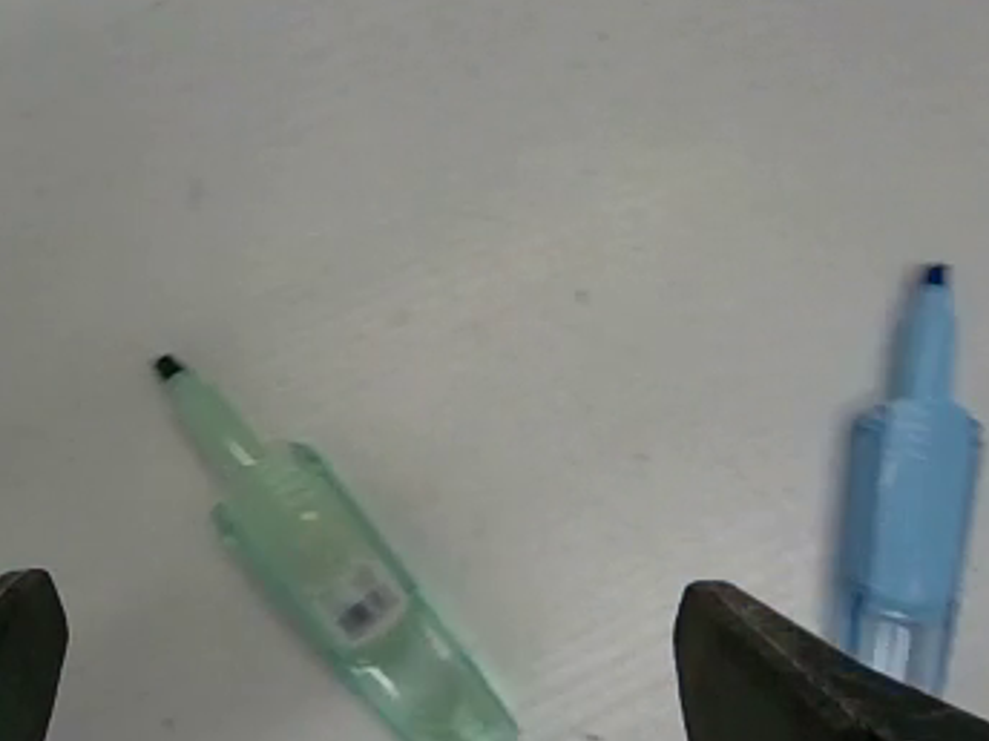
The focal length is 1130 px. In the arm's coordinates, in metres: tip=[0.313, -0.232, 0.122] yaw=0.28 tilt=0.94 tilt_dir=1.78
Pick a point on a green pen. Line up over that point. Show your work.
Green pen: at (288, 521)
Where the gripper would land: (344, 579)
Gap right in the image: about -0.012 m
Gap up in the image: about 0.013 m
Image right, in the arm's axes = (cos(yaw), sin(yaw)) = (cos(0.28), sin(0.28)) = (0.961, 0.276)
Image up, in the arm's axes = (-sin(yaw), cos(yaw)) = (-0.276, 0.961)
Move = gap right * image right + gap up * image up = -0.012 * (0.961, 0.276) + 0.013 * (-0.276, 0.961) = (-0.015, 0.009) m
Goal = tip + move = (0.313, -0.232) + (-0.015, 0.009) = (0.298, -0.223) m
Length of the move = sqrt((-0.015)^2 + 0.009^2) = 0.017 m
Lined up already (within 0.02 m)? 0.017 < 0.02, so yes
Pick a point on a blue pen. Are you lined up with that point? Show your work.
Blue pen: at (915, 458)
Where the gripper would land: (344, 579)
Gap right in the image: about 0.125 m
Gap up in the image: about 0.025 m
Image right, in the arm's axes = (cos(yaw), sin(yaw)) = (cos(0.28), sin(0.28)) = (0.961, 0.276)
Image up, in the arm's axes = (-sin(yaw), cos(yaw)) = (-0.276, 0.961)
Move = gap right * image right + gap up * image up = 0.125 * (0.961, 0.276) + 0.025 * (-0.276, 0.961) = (0.113, 0.059) m
Goal = tip + move = (0.313, -0.232) + (0.113, 0.059) = (0.426, -0.173) m
Length of the move = sqrt(0.113^2 + 0.059^2) = 0.127 m
Lined up (within 0.02 m)? 0.127 >= 0.02, so no
